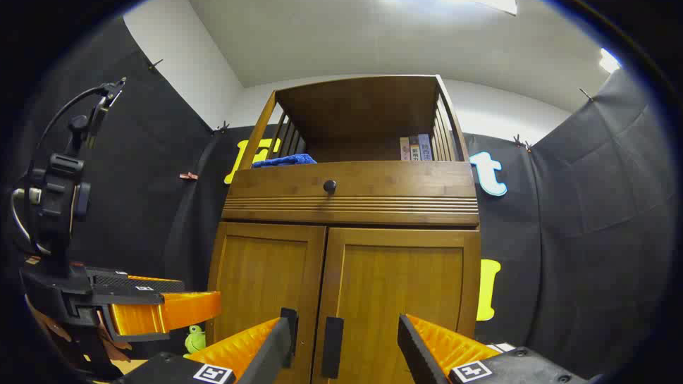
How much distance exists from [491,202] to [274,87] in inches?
98.15

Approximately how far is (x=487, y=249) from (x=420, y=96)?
2.582 ft

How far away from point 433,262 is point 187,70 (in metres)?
2.464

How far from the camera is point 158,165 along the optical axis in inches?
34.07

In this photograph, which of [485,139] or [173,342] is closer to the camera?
[173,342]

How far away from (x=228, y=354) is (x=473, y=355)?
0.120 meters

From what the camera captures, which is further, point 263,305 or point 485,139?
point 485,139

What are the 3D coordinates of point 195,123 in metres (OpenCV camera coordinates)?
(-0.890, -0.506, 1.137)

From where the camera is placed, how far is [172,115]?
938mm

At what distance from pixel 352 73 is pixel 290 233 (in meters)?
2.421

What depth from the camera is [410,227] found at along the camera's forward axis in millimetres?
391

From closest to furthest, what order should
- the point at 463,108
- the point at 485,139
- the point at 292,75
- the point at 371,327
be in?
the point at 371,327, the point at 485,139, the point at 463,108, the point at 292,75

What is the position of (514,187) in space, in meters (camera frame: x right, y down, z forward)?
(0.904, -0.059, 0.938)

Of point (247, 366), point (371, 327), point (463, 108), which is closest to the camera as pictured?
point (247, 366)

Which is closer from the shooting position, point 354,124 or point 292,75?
point 354,124

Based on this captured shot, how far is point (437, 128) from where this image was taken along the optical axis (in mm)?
775

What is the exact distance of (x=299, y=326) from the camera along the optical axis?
34.6 centimetres

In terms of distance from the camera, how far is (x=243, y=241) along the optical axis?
0.453 metres

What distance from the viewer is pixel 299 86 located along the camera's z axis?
0.790 metres

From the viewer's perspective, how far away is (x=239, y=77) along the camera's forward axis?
227.8cm

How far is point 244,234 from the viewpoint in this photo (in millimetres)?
458

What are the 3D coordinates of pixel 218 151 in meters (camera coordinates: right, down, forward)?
(-0.743, -0.300, 1.218)

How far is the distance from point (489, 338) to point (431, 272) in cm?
83.6
